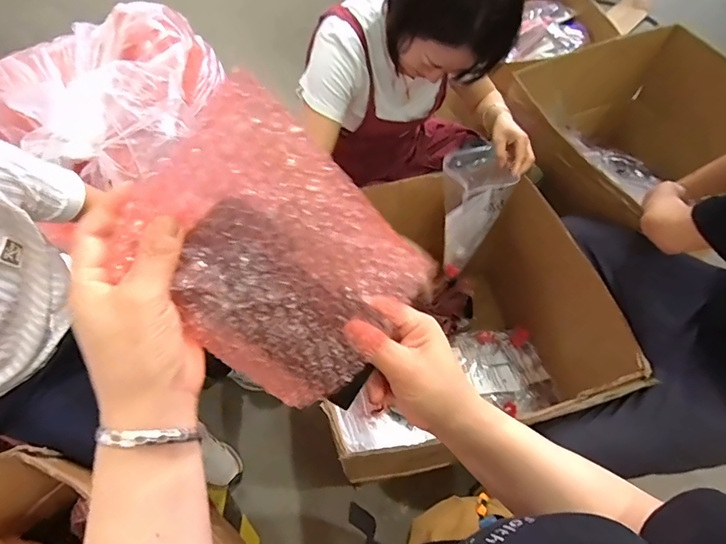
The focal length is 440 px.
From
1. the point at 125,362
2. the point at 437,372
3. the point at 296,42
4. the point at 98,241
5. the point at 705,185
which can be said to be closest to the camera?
the point at 125,362

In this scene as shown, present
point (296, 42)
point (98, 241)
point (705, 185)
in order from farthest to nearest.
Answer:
point (296, 42), point (705, 185), point (98, 241)

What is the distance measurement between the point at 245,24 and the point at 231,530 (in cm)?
184.8

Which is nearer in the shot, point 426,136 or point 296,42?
point 426,136

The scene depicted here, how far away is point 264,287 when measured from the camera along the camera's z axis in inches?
11.00

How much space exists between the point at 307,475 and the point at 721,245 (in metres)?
1.048

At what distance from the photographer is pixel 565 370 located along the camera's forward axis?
112.3cm

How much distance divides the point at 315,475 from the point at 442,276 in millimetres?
637

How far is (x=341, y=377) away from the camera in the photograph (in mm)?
310

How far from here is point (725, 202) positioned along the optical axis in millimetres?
658

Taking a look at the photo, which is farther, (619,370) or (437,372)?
(619,370)

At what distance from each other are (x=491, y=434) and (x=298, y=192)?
0.221m

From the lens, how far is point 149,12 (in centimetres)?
103.4

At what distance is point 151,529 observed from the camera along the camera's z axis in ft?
0.733

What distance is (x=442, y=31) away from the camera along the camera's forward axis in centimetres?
71.0

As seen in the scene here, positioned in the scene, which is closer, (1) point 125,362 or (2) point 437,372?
(1) point 125,362

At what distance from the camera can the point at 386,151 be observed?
1143mm

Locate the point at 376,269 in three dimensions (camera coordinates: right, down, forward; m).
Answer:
(0.009, -0.002, 0.302)

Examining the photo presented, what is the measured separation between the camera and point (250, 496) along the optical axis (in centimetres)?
115.4

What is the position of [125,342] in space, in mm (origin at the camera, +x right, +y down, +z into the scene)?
(-123, 37, 228)

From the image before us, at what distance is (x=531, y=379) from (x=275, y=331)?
3.472ft

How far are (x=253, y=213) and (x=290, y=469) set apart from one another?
109.7 cm

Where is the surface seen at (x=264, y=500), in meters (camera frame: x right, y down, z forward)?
(-0.259, 0.600, 1.156)
